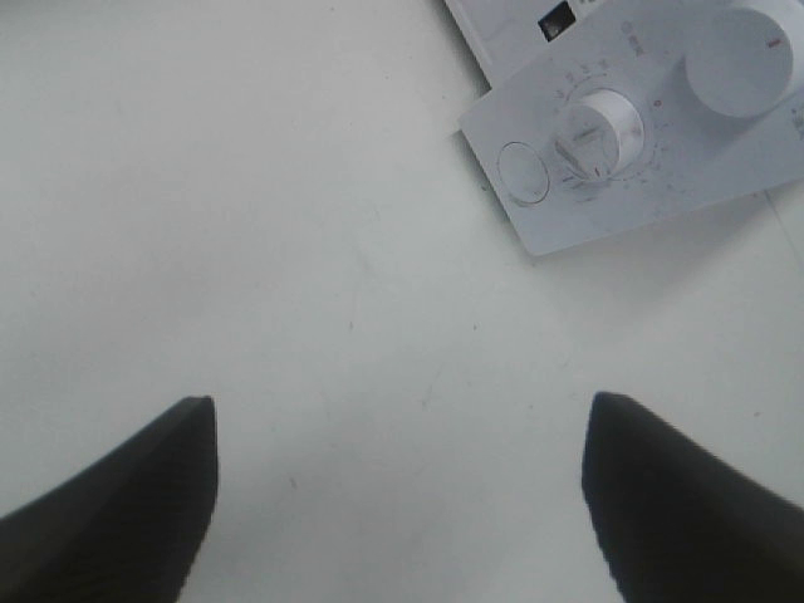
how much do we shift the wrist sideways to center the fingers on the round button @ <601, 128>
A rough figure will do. Approximately 3 in to the right.
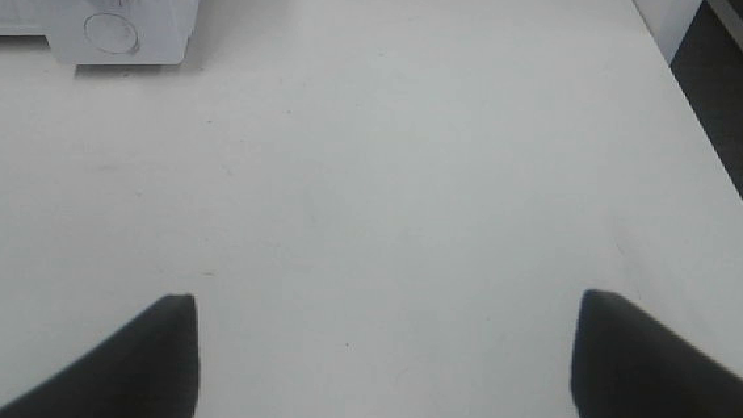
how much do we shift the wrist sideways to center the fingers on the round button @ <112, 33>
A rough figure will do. Approximately 7 in to the left.
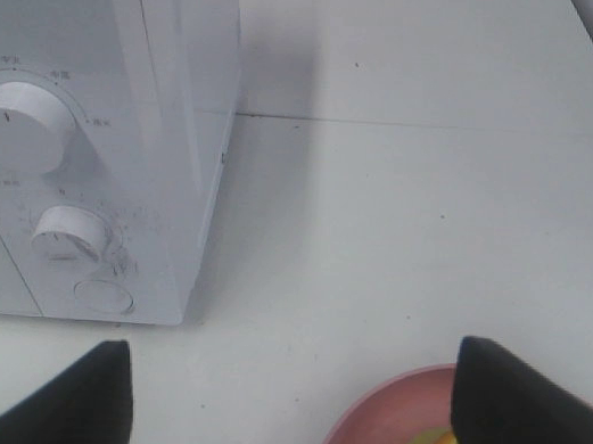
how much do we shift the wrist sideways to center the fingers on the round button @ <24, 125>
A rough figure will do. Approximately 4 in to the left.
